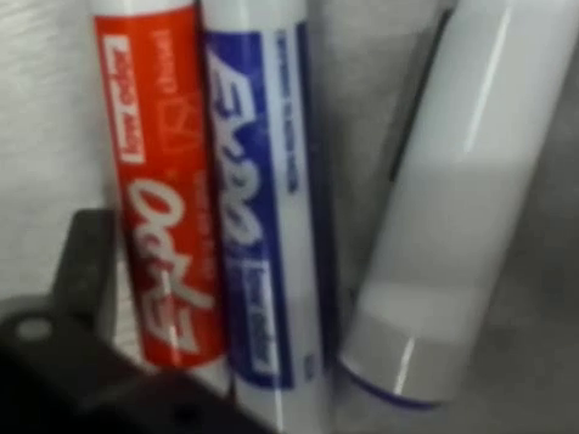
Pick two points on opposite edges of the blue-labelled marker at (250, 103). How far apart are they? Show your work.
Physical size ≈ 1.7 cm
Edge pixels: (209, 107), (310, 99)
Size in the image = √((310 − 209)² + (107 − 99)²) = 101 px
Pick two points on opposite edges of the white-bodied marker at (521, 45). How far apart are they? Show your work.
Physical size ≈ 2.0 cm
Edge pixels: (446, 21), (571, 62)
Size in the image = √((571 − 446)² + (62 − 21)²) = 132 px
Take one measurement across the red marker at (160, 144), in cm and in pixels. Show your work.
Physical size ≈ 1.6 cm
Edge pixels: (110, 150), (207, 139)
Size in the image = √((207 − 110)² + (150 − 139)²) = 98 px
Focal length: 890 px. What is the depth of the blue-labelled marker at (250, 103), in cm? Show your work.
Depth = focal length × physical size / size in the image = 890 × 1.7 / 101 = 15.0 cm
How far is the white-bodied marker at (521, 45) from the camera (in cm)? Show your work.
Depth = focal length × physical size / size in the image = 890 × 2.0 / 132 = 13.5 cm
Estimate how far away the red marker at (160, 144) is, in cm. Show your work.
Depth = focal length × physical size / size in the image = 890 × 1.6 / 98 = 14.5 cm
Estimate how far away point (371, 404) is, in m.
0.178
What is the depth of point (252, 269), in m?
0.151
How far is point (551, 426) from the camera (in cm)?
17.4
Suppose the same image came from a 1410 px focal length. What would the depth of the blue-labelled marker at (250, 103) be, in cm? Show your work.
Depth = focal length × physical size / size in the image = 1410 × 1.7 / 101 = 23.7 cm
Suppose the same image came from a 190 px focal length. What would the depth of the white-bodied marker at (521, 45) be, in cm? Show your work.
Depth = focal length × physical size / size in the image = 190 × 2.0 / 132 = 2.9 cm
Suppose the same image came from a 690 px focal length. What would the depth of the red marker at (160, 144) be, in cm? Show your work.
Depth = focal length × physical size / size in the image = 690 × 1.6 / 98 = 11.3 cm
